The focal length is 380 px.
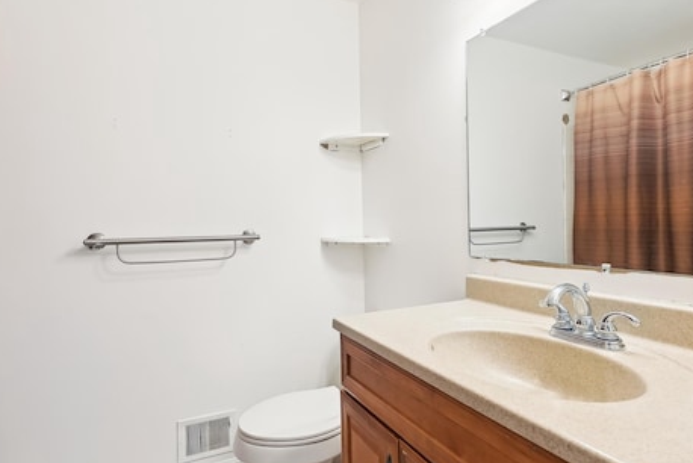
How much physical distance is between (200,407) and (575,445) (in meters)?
1.62

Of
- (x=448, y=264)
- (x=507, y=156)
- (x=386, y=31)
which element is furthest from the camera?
(x=386, y=31)

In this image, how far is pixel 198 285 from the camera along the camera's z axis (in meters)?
1.69

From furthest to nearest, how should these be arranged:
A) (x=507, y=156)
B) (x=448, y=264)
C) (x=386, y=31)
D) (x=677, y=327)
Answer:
(x=386, y=31)
(x=448, y=264)
(x=507, y=156)
(x=677, y=327)

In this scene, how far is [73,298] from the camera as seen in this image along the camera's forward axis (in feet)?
4.87

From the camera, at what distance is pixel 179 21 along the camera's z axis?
1631mm

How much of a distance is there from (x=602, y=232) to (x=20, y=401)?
2.05 m

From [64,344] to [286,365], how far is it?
36.6 inches

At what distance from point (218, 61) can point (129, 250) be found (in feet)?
3.07

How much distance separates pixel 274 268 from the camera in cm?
184

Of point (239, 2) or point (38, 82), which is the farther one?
point (239, 2)

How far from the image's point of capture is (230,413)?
1.74 metres

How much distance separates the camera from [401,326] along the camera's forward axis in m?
1.04

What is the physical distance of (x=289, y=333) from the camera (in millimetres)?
1874

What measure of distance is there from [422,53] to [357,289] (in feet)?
3.94

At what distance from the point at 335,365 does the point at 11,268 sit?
4.76 ft

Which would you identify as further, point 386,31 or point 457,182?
point 386,31

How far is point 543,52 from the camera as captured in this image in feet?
3.72

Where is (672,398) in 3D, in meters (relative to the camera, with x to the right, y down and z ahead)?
(0.51, 0.26, 0.61)

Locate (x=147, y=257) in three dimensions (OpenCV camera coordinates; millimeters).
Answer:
(-855, 110, 1596)

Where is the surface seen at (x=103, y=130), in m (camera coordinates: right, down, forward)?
(-1.01, -0.42, 1.52)

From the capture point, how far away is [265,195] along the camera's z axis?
1.82 meters
